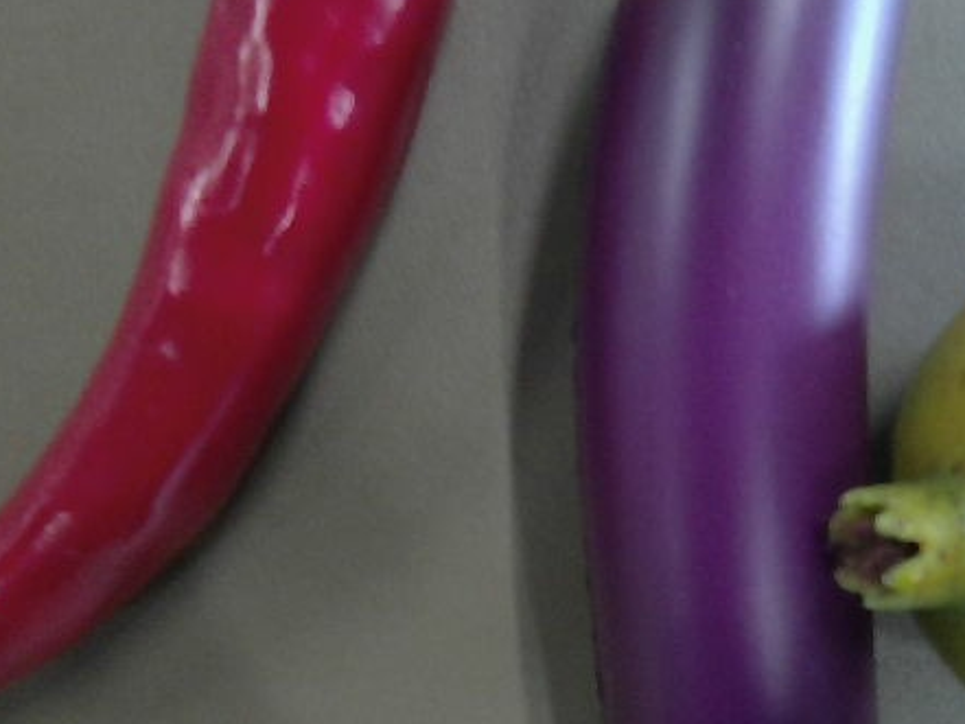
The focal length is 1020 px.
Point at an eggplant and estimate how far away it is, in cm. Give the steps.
Pixel: (758, 29)
Endpoints: (579, 441), (868, 445)
Size in the image = √((868 − 579)² + (445 − 441)²) = 289 px
Physical size ≈ 4.0 cm
Distance = focal length × physical size / size in the image = 1020 × 4.0 / 289 = 14.1 cm
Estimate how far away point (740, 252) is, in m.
0.134
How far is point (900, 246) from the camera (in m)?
0.174
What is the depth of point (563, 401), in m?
0.170
